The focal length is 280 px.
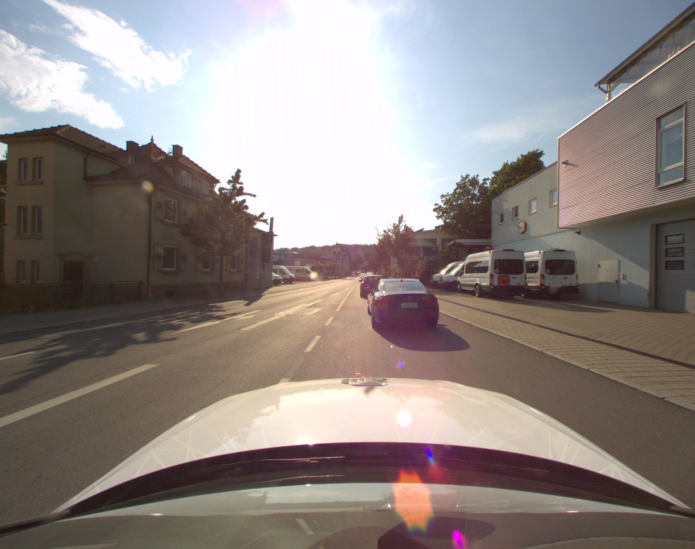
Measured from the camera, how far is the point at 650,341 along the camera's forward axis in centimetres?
561

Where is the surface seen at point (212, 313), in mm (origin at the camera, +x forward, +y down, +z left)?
(12174, 1592, 5608)

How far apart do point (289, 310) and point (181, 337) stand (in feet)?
17.6

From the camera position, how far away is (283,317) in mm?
10472

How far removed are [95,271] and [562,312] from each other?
22.8 meters

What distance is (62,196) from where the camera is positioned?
50.0 ft

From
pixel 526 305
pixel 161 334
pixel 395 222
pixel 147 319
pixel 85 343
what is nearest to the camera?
pixel 85 343

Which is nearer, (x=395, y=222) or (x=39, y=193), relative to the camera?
(x=39, y=193)

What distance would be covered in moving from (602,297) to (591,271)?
149cm

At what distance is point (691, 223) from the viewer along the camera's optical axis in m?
9.91

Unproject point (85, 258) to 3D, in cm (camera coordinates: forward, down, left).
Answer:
(1627, -90, 1433)

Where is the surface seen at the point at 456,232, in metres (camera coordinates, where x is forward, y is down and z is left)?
(29.16, -4.35, -11.54)

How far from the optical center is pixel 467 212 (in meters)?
29.3

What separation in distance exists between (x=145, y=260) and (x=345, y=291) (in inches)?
551

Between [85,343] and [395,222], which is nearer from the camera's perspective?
[85,343]

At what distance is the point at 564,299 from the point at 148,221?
2302 centimetres

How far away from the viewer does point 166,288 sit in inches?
681

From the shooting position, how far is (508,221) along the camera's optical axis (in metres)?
23.2

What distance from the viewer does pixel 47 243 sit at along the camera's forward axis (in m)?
15.0

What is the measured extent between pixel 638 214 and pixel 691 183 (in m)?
3.21

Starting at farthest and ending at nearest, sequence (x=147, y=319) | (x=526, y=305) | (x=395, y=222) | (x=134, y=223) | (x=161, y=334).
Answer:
(x=395, y=222) → (x=134, y=223) → (x=526, y=305) → (x=147, y=319) → (x=161, y=334)

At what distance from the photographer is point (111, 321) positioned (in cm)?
1042

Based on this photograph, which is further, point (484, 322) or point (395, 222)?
point (395, 222)
